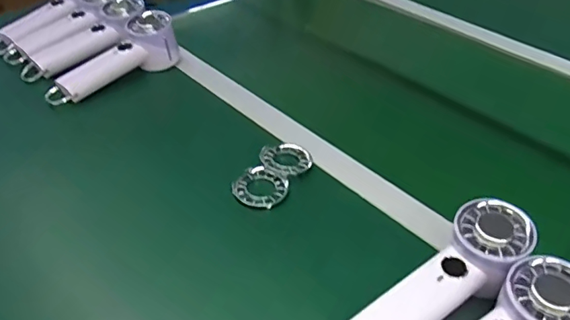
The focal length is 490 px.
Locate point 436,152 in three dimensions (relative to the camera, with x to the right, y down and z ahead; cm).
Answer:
(24.6, -1.1, 79.5)

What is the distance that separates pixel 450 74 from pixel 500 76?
7.9 cm

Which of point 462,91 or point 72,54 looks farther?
point 462,91

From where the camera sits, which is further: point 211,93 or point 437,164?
point 437,164

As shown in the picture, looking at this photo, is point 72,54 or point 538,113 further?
point 538,113

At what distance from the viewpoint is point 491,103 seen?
81.1 cm

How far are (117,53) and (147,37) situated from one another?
0.154 feet

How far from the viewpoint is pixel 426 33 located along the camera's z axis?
794mm

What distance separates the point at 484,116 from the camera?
81.8 centimetres

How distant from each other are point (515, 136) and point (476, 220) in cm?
45.7

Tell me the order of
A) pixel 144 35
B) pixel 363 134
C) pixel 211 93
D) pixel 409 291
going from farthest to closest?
1. pixel 363 134
2. pixel 144 35
3. pixel 211 93
4. pixel 409 291

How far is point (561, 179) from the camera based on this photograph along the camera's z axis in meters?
0.778

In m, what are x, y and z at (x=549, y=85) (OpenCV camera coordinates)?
(0.419, -0.118, 0.775)

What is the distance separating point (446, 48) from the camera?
79.8 cm

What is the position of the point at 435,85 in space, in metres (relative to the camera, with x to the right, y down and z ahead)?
(0.251, -0.124, 0.816)

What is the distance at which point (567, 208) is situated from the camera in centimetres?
77.4

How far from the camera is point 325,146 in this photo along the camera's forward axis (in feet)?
2.072

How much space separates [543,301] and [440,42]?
0.536 metres

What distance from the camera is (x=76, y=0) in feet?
2.521

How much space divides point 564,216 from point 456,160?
190 millimetres

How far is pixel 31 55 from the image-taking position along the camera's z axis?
0.696m

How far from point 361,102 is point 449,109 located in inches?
6.14

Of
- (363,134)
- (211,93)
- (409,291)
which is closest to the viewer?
(409,291)
